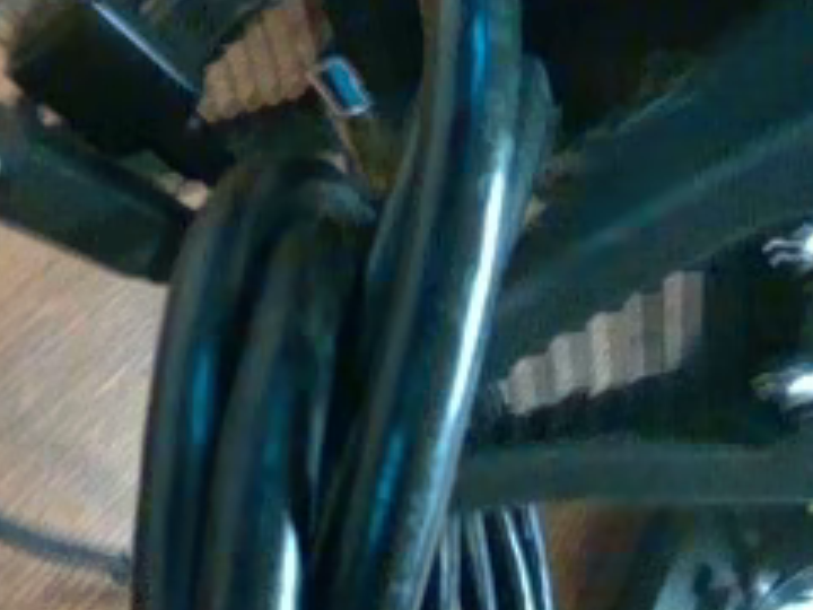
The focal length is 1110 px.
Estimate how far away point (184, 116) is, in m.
0.139
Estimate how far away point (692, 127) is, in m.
0.111
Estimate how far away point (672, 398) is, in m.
0.134
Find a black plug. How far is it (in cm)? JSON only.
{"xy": [52, 188], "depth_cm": 14.0}
